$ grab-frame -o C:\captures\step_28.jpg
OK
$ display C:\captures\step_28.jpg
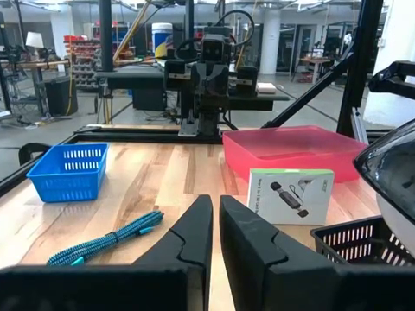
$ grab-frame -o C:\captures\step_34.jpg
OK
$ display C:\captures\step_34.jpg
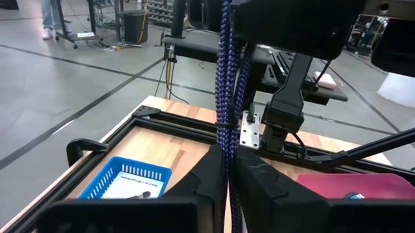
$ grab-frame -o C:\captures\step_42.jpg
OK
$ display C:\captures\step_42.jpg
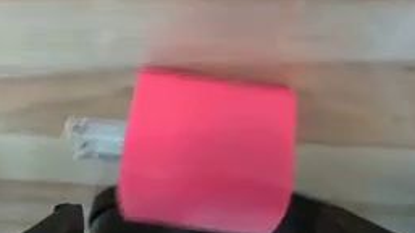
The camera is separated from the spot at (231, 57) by 0.13 m.
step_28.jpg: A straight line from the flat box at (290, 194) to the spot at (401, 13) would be 3.58 m long.
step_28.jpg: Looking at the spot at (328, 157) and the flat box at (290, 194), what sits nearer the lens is the flat box at (290, 194).
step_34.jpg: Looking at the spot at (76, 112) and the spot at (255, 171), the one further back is the spot at (76, 112).
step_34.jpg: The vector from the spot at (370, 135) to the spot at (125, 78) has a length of 3.24 m.
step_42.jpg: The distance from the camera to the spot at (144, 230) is 0.20 m.
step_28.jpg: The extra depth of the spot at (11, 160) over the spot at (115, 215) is 1.82 m.
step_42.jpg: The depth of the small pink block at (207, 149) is 0.13 m.
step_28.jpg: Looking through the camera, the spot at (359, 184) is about 0.61 m away.
